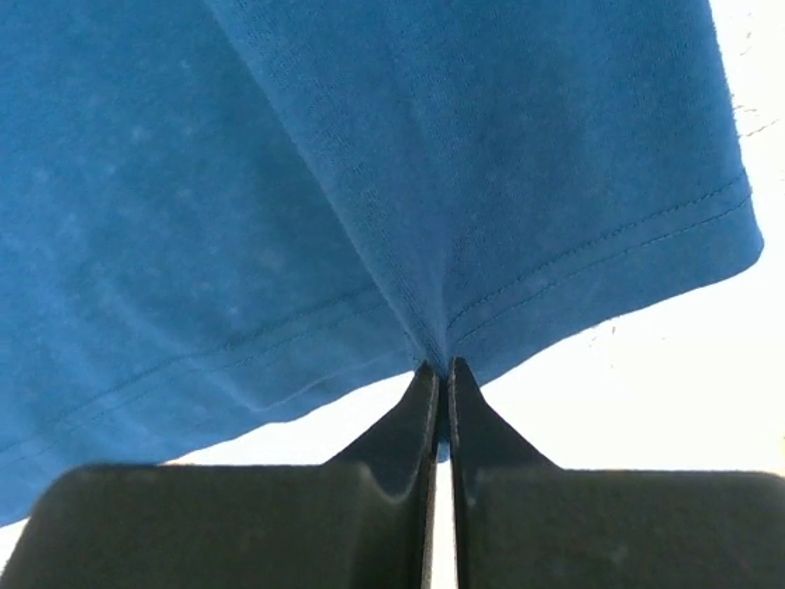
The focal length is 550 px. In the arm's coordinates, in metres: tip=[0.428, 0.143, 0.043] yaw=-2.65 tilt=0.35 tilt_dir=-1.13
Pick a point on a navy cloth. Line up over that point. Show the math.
Navy cloth: pixel (297, 175)
Spot straight below the gripper: (443, 337)
Offset right in the picture ≈ -0.040 m
Offset up in the picture ≈ 0.044 m
Picture right, in the arm's axes = (cos(yaw), sin(yaw)) = (cos(-2.65), sin(-2.65)) = (-0.882, -0.472)
Picture up, in the arm's axes = (-sin(yaw), cos(yaw)) = (0.472, -0.882)
Move = offset right × picture right + offset up × picture up = -0.040 × (-0.882, -0.472) + 0.044 × (0.472, -0.882) = (0.056, -0.020) m
Goal = tip + move = (0.428, 0.143) + (0.056, -0.020) = (0.484, 0.123) m
Distance to move = √(0.056² + (-0.020)²) = 0.059 m
Already lined up (within 0.02 m)? 0.059 ≥ 0.02, so no
